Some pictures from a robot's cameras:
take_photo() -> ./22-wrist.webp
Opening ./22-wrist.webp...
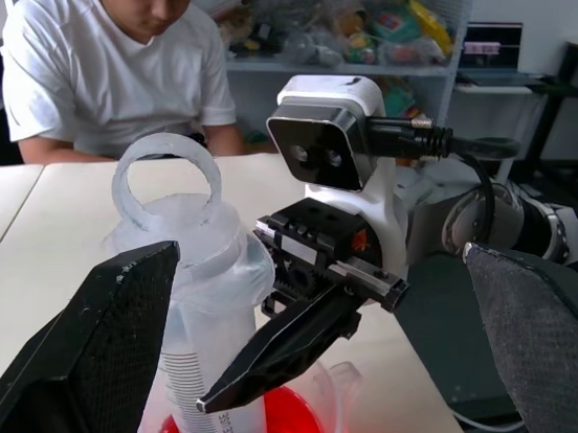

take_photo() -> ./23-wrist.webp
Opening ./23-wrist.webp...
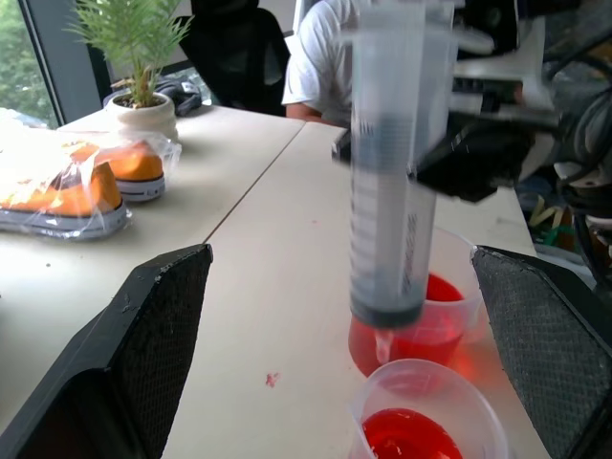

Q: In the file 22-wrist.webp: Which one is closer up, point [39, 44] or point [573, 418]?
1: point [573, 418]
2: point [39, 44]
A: 1
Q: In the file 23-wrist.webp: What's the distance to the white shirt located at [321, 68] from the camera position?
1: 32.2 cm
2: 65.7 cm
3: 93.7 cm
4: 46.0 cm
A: 3
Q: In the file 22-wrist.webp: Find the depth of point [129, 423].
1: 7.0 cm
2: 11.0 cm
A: 1
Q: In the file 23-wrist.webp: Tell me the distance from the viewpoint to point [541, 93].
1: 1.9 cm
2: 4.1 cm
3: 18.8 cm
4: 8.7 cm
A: 3
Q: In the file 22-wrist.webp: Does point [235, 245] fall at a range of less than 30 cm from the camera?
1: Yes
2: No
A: 1
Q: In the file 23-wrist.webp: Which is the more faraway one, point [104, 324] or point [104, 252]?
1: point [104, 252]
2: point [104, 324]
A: 1
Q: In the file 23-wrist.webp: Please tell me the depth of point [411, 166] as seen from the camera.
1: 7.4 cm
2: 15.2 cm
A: 2
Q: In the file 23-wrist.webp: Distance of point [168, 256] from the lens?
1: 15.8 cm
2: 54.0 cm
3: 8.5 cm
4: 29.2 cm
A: 3
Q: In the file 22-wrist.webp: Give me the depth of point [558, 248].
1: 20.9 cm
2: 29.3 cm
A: 2
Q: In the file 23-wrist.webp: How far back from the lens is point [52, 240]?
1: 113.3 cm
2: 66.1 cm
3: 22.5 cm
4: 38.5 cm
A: 4
